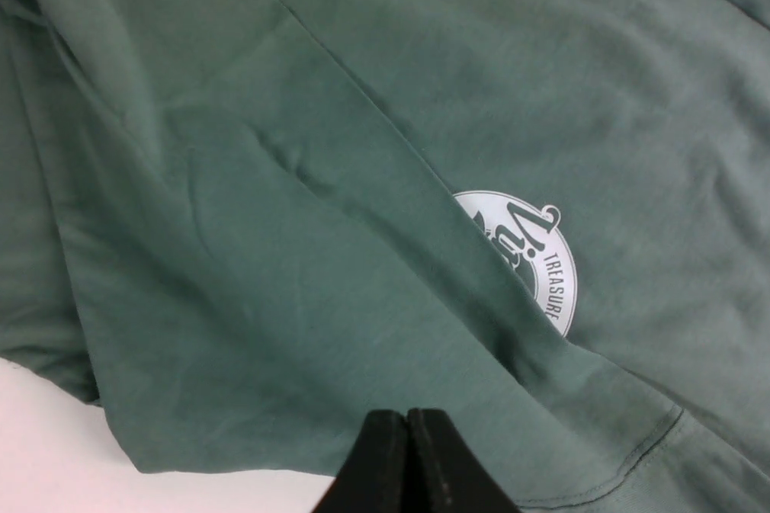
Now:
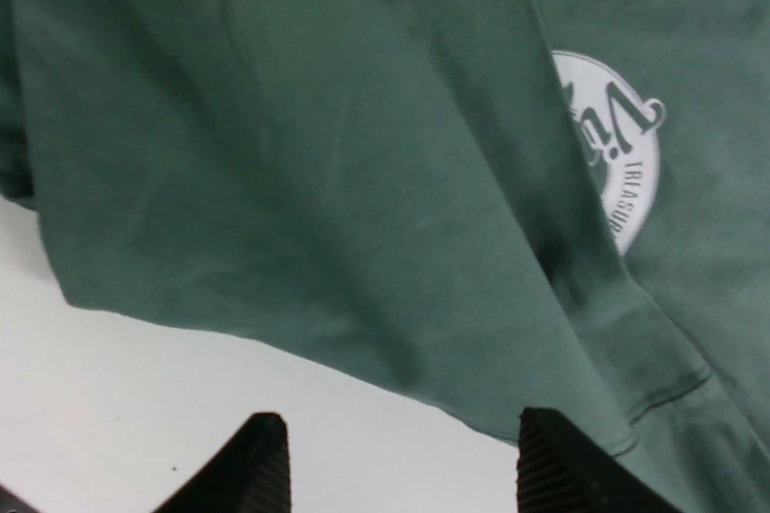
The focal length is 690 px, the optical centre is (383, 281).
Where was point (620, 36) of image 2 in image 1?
[505, 169]
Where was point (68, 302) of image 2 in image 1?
[139, 471]
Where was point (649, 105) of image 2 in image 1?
[546, 211]
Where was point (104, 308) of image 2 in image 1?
[162, 472]
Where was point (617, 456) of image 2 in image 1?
[603, 496]
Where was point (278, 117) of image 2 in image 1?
[253, 290]
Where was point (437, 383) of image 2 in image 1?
hidden
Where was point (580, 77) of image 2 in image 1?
[484, 206]
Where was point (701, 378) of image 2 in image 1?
[675, 417]
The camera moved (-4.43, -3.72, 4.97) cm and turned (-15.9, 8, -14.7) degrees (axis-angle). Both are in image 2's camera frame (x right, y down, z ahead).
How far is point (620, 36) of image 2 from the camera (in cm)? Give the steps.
Match in image 1: (505, 169)
Lens distortion: small
Without the rotation = (505, 169) rotated by (15.9, -8, 14.7) degrees = (465, -11)
Parallax in x = 465 - 620 = -155 px
Pixels from centre = 465 - 383 = 82 px
Depth = (focal length · move right - pixels from centre · move ahead) / parallax = (690 · (-4.43) - 82 · 4.97) / (-155) = (-3056.7 - 407.54) / (-155) = -3464.24 / (-155) = 22.3 cm
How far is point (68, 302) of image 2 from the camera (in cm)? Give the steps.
Match in image 1: (139, 471)
Lens distortion: small
Without the rotation = (139, 471) rotated by (15.9, -8, 14.7) degrees = (14, 200)
Parallax in y = 200 - 302 = -102 px
Pixels from centre = 200 - 281 = -81 px
Depth = (focal length · move down - pixels from centre · move ahead) / parallax = (690 · (-3.72) - (-81) · 4.97) / (-102) = (-2566.8 - (-402.57)) / (-102) = -2164.23 / (-102) = 21.2 cm
